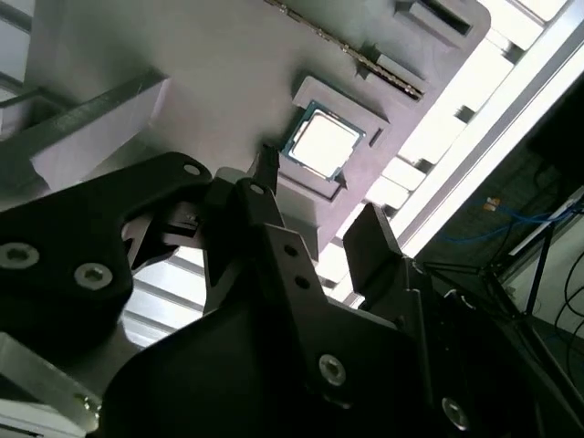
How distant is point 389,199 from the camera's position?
0.256 metres

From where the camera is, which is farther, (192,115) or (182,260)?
(182,260)

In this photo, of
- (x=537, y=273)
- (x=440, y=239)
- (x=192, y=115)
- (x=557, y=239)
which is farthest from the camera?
(x=440, y=239)

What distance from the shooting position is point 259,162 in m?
0.140

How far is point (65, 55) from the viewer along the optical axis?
20.4 cm

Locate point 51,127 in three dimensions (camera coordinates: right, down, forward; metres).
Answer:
(-0.082, -0.030, 0.123)

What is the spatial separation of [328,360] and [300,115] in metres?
0.175

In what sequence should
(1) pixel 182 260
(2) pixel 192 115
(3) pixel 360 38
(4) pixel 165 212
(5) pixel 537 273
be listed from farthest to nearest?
(5) pixel 537 273
(1) pixel 182 260
(2) pixel 192 115
(3) pixel 360 38
(4) pixel 165 212

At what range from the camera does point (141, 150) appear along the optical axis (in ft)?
0.762

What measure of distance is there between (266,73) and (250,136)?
39mm

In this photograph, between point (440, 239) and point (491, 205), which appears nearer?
point (491, 205)

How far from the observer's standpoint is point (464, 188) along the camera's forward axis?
0.816ft

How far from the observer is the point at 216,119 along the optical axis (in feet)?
0.726

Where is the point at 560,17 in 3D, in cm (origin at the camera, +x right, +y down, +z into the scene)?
(14.6, -10.8, 19.4)

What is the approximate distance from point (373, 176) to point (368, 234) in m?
0.103

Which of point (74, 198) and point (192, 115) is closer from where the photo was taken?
point (74, 198)

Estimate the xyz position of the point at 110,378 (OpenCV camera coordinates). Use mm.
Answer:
(-31, 28, 61)

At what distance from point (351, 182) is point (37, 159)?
0.177m

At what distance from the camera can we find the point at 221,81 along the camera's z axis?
0.209 meters

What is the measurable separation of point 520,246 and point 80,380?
1159 mm

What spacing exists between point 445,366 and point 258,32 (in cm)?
18.4

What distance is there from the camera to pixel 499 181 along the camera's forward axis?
117.4cm

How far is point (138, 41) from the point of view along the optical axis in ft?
0.654
